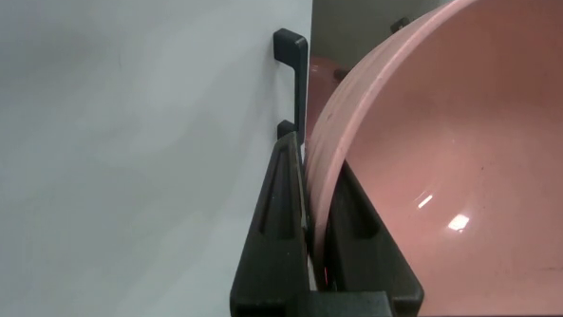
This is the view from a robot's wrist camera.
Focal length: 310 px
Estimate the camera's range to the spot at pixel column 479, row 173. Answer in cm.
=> 15.1 centimeters
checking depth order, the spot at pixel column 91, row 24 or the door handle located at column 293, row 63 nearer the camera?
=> the spot at pixel column 91, row 24
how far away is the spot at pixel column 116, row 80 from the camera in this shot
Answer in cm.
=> 11.7 centimeters
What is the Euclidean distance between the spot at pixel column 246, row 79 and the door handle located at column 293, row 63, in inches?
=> 1.1 inches
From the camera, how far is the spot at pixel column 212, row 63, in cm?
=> 15.1 centimeters
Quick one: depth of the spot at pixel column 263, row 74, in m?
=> 0.186 meters
